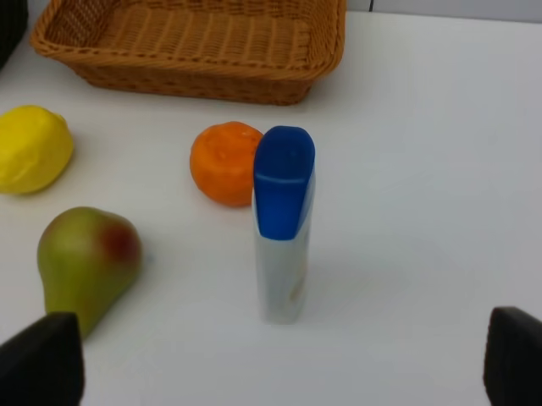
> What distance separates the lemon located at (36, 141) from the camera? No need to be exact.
430 millimeters
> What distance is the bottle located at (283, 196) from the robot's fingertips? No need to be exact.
148 millimeters
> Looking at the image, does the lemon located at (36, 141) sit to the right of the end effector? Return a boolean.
false
